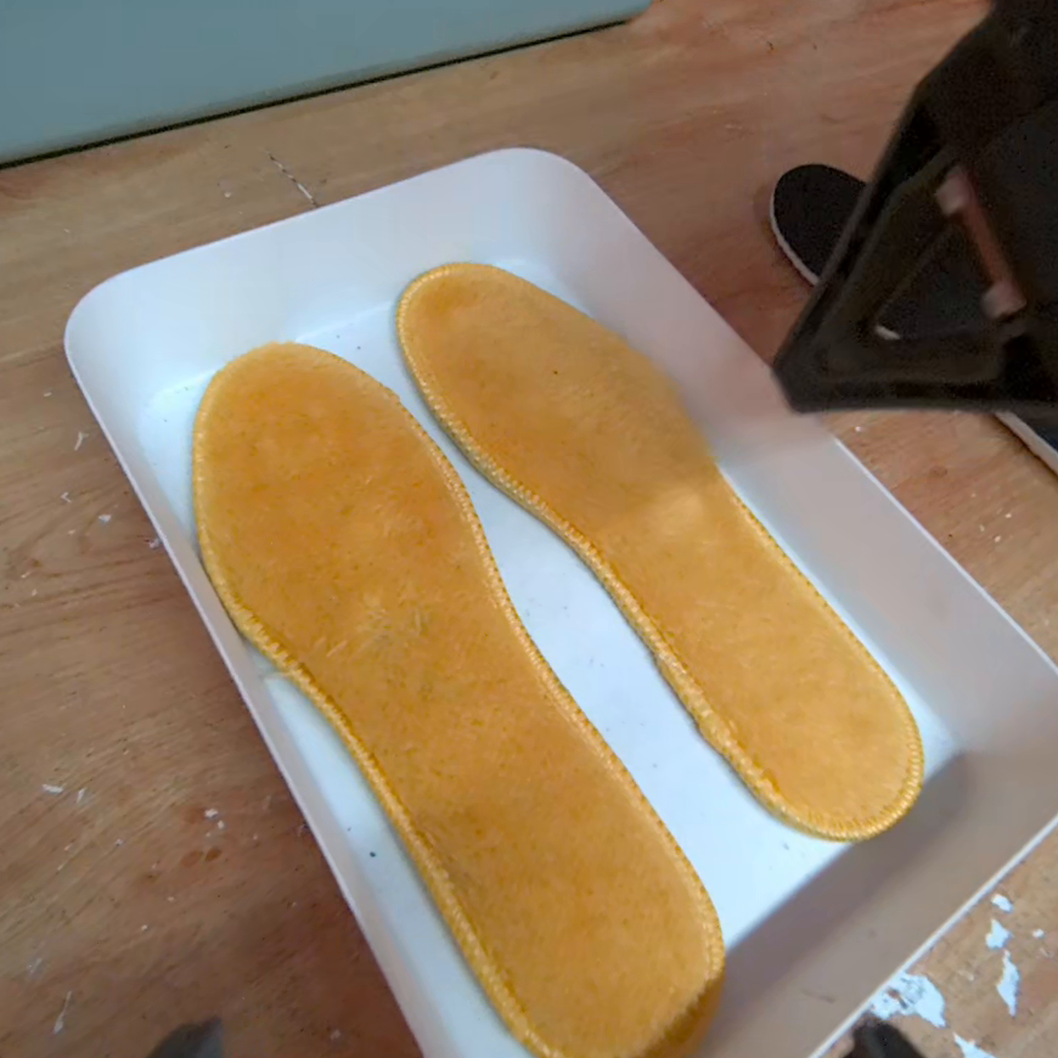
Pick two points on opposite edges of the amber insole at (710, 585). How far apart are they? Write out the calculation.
True span ≈ 23.2 cm
Endpoints: (441, 267), (902, 812)
Apparent span = √((902 - 441)² + (812 - 267)²) = 714 px
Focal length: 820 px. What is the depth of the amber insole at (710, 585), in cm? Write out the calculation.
Distance from the camera = focal length · true span / apparent span = 820 · 23.2 / 714 = 26.6 cm
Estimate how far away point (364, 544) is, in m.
0.243
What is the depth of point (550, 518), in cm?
26.1
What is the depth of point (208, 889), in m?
0.207
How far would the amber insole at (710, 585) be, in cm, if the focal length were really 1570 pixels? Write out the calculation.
Distance from the camera = focal length · true span / apparent span = 1570 · 23.2 / 714 = 51.0 cm
